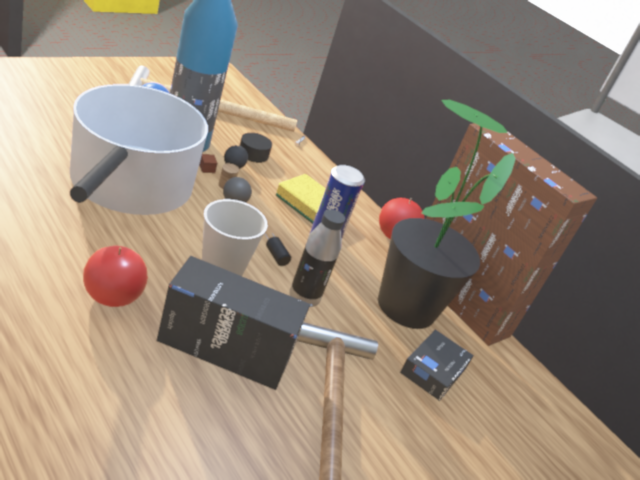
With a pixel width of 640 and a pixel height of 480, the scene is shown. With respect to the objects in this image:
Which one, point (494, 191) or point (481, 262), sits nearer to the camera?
point (494, 191)

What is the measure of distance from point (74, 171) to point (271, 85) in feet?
6.939

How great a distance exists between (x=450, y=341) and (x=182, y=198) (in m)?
0.467

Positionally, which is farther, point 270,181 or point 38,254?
point 270,181

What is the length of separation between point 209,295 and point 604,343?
850 millimetres

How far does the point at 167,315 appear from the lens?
862 mm

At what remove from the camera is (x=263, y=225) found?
39.52 inches

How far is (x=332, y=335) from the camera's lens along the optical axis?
3.131 ft

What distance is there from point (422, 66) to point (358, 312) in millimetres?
753

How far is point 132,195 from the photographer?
41.58 inches

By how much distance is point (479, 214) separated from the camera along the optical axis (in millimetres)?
1044

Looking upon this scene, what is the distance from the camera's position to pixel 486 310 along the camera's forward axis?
106.4 centimetres

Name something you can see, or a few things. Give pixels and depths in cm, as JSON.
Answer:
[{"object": "block", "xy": [208, 163], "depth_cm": 121.6}, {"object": "hammer", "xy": [334, 389], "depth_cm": 87.8}]

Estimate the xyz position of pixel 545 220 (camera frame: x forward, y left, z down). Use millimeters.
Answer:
(959, -304, -26)

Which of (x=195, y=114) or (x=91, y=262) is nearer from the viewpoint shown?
(x=91, y=262)

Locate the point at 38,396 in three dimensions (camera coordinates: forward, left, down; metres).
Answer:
(0.778, 0.308, 0.171)

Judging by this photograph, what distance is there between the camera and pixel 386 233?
3.946 ft

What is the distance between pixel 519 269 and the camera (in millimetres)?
1005
